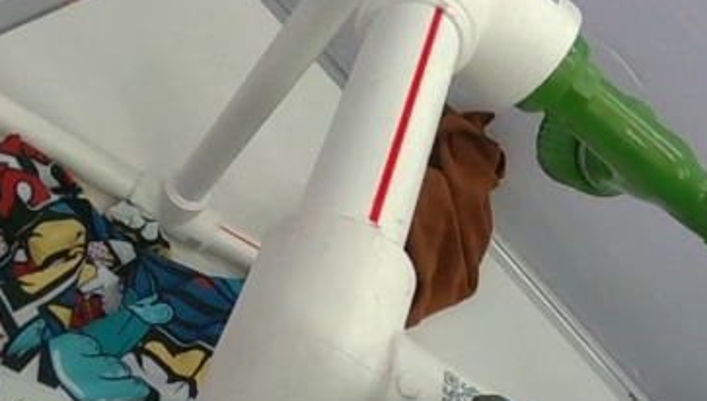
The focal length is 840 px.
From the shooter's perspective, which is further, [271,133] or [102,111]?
[271,133]

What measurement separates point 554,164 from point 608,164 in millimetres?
32

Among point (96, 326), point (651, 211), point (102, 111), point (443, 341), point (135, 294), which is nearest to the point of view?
point (96, 326)

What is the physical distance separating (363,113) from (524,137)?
2.127 feet

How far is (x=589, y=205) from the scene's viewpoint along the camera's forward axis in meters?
0.818

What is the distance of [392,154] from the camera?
0.186 metres

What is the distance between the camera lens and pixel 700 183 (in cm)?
28.4

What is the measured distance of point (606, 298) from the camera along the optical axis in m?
0.851

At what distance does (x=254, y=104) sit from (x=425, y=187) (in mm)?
295

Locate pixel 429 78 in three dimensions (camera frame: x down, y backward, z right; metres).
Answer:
(-0.028, -0.208, 0.017)

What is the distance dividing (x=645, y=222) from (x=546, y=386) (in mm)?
175

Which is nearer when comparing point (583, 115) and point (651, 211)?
point (583, 115)

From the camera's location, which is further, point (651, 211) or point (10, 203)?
point (651, 211)

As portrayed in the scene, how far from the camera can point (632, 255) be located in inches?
32.07

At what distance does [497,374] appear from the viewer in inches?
28.32

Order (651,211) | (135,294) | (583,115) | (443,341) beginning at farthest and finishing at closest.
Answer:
(651,211) → (443,341) → (135,294) → (583,115)

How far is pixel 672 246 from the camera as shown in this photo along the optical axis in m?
0.790

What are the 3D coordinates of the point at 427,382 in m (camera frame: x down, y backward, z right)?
(0.033, -0.154, 0.013)

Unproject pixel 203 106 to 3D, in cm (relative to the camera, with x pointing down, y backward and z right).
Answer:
(-7.6, -69.3, -12.4)

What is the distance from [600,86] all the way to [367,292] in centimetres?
14.9

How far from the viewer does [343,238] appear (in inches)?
6.45

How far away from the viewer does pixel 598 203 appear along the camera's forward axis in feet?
2.658

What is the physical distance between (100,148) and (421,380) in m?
0.478
